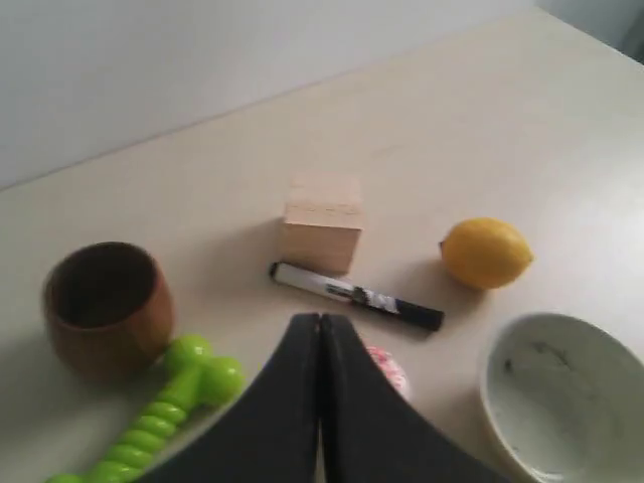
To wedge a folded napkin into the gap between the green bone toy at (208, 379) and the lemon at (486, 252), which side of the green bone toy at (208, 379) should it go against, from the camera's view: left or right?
right
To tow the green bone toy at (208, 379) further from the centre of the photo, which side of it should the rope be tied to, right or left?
left
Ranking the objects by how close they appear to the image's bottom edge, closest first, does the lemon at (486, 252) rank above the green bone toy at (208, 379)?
no
